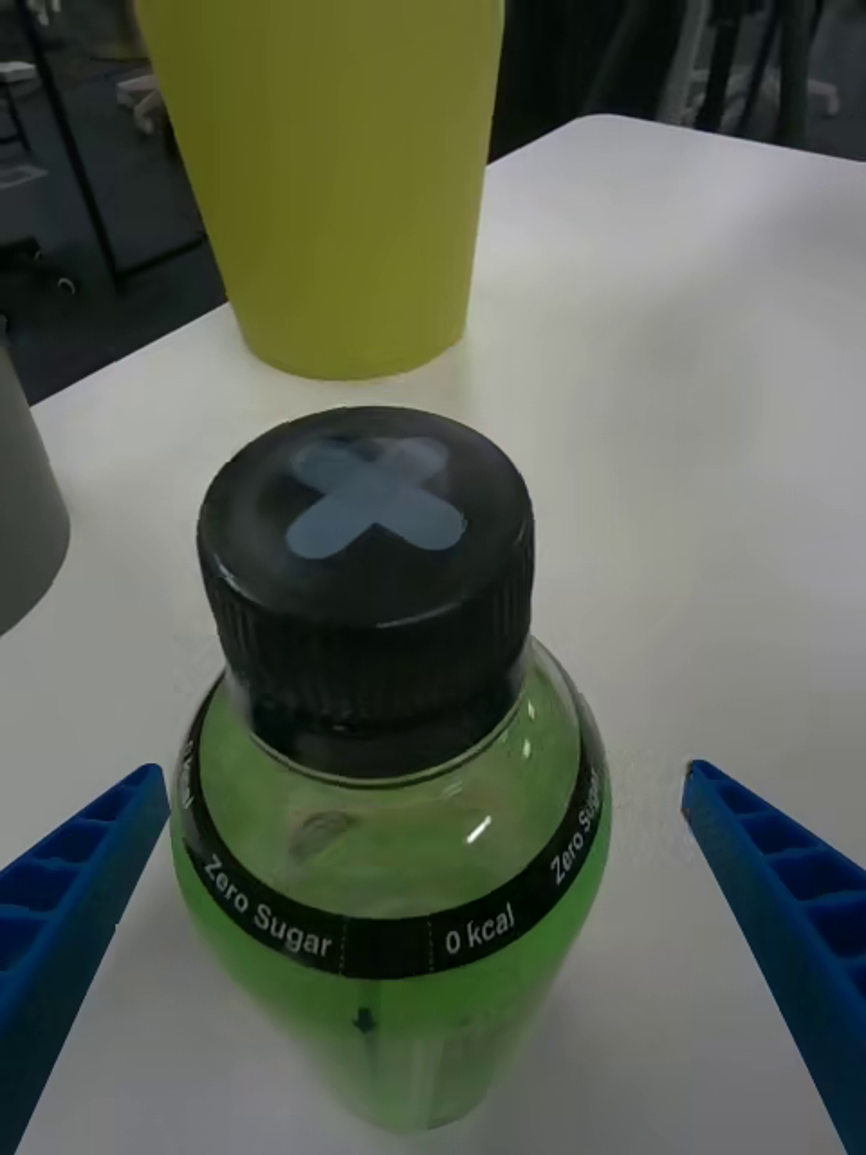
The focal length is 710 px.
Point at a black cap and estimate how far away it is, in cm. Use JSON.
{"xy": [341, 587], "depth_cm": 5.6}
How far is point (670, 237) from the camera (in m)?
0.59
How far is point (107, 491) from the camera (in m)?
0.38
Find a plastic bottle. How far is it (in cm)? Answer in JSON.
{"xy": [383, 800], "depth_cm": 7.5}
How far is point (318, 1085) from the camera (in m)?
0.20
